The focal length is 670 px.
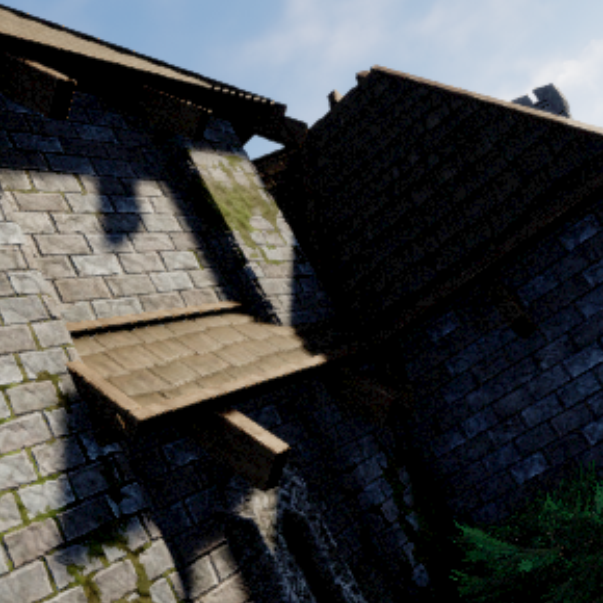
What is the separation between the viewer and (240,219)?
6.47 m

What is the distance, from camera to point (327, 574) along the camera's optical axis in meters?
4.96

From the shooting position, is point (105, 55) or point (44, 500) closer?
point (44, 500)

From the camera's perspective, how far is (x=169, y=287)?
223 inches

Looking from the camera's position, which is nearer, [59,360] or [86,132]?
[59,360]

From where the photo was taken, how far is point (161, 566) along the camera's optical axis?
4.07 metres

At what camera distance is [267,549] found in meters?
4.71

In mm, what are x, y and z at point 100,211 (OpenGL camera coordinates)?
(-1542, 751, -5614)

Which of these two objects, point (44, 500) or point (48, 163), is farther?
point (48, 163)

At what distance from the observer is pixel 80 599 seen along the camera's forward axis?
3.70m

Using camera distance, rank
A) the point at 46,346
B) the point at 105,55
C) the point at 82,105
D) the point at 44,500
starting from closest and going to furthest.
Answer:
the point at 44,500, the point at 46,346, the point at 82,105, the point at 105,55

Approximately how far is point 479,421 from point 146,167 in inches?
152

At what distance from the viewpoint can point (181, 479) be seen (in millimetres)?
4747

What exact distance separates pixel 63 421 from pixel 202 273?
7.02 feet

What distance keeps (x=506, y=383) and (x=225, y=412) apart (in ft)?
8.87

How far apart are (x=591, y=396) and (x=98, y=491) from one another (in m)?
3.88

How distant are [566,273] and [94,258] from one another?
3823mm

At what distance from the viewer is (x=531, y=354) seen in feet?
18.9

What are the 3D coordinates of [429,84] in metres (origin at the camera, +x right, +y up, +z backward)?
(1.42, 2.40, -6.99)

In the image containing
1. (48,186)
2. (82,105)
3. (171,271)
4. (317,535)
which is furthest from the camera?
(82,105)

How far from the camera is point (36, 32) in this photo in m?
6.56

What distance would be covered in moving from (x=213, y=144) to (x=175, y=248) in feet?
4.80

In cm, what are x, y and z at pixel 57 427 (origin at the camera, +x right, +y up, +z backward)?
(-133, -68, -412)
